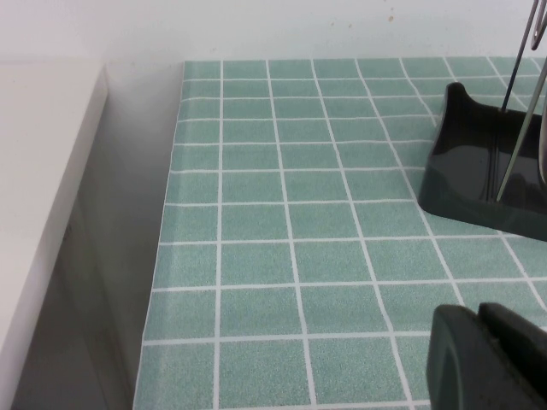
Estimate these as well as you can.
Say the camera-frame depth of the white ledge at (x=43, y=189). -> 373 mm.
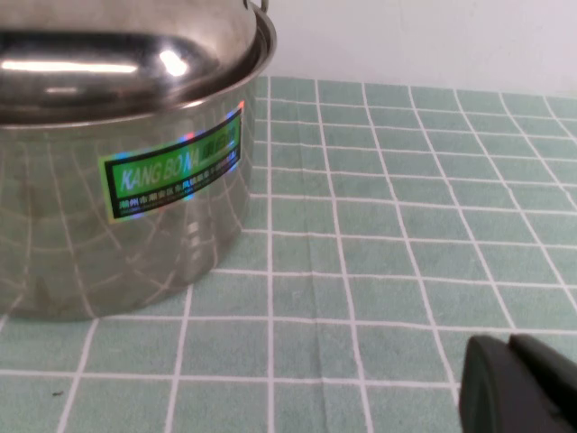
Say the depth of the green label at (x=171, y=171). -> 264 mm.
